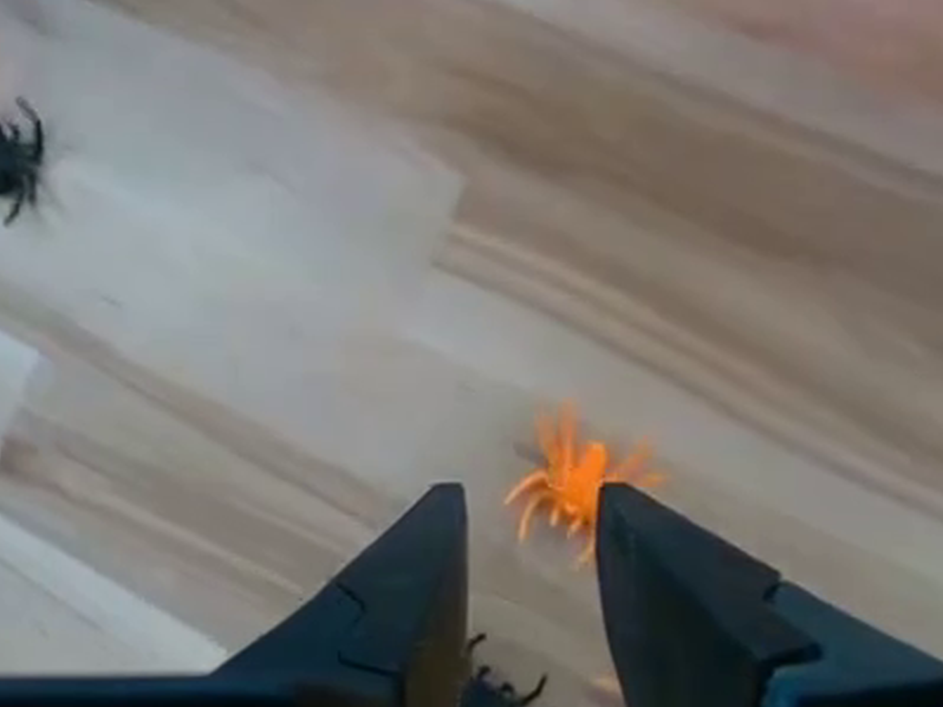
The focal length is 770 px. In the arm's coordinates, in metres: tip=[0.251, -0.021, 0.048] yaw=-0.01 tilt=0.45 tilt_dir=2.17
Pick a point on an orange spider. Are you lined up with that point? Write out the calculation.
Orange spider: at (570, 476)
Where the gripper would land: (593, 473)
Offset right in the picture ≈ -0.005 m
Offset up in the picture ≈ -0.001 m
Picture right, in the arm's axes = (cos(yaw), sin(yaw)) = (cos(-0.01), sin(-0.01)) = (1.000, -0.010)
Picture up, in the arm's axes = (-sin(yaw), cos(yaw)) = (0.010, 1.000)
Move = offset right × picture right + offset up × picture up = -0.005 × (1.000, -0.010) + (-0.001) × (0.010, 1.000) = (-0.005, -0.001) m
Goal = tip + move = (0.251, -0.021) + (-0.005, -0.001) = (0.246, -0.022) m
Distance to move = √((-0.005)² + (-0.001)²) = 0.005 m
Lined up (within 0.02 m)? 0.005 < 0.02, so yes
